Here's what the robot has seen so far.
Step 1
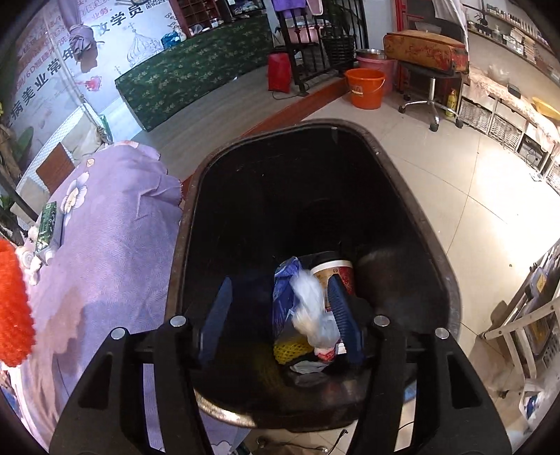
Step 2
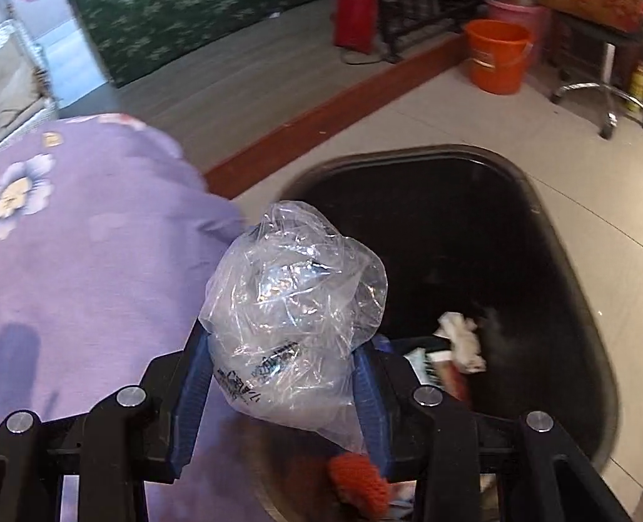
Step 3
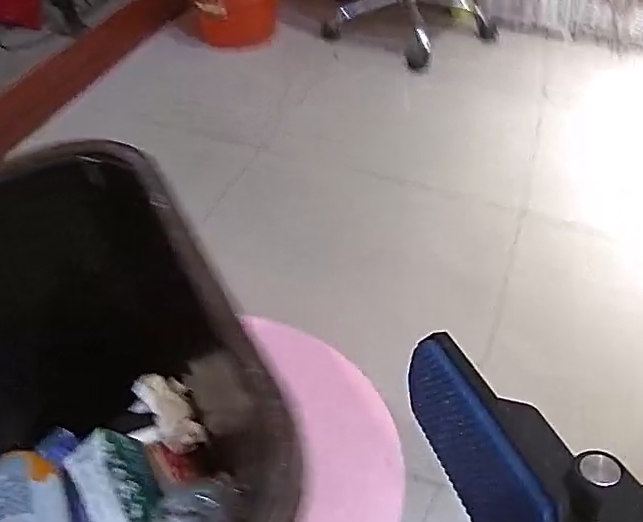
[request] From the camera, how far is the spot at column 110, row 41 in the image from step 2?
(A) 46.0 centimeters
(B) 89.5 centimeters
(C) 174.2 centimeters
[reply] (C)
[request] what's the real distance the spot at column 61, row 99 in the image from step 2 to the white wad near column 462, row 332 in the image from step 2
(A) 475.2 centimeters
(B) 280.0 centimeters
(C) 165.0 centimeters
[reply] (B)
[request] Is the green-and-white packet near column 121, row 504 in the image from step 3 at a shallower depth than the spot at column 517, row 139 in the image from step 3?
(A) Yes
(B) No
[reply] (A)
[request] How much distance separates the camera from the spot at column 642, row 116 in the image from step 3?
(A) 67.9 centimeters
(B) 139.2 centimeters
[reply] (B)
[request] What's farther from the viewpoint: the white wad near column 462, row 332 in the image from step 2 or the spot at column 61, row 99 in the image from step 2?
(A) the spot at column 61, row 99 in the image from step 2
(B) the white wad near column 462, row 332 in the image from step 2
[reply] (A)
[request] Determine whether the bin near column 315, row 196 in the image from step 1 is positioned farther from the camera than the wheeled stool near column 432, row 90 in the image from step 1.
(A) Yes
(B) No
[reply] (B)
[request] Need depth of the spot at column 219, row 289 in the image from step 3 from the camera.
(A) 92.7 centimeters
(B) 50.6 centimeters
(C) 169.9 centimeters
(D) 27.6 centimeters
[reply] (D)
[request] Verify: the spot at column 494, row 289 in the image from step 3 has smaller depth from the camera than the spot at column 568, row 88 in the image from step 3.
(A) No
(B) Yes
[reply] (B)
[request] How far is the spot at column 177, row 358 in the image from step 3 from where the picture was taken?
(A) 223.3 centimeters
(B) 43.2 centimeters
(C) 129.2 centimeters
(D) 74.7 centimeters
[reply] (B)
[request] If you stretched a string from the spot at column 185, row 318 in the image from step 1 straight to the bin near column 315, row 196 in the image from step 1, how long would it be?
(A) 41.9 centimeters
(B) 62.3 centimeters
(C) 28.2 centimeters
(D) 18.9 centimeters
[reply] (C)
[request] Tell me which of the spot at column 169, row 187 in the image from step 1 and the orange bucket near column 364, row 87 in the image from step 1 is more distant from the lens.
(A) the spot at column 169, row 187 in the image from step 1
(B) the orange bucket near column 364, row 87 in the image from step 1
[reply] (B)
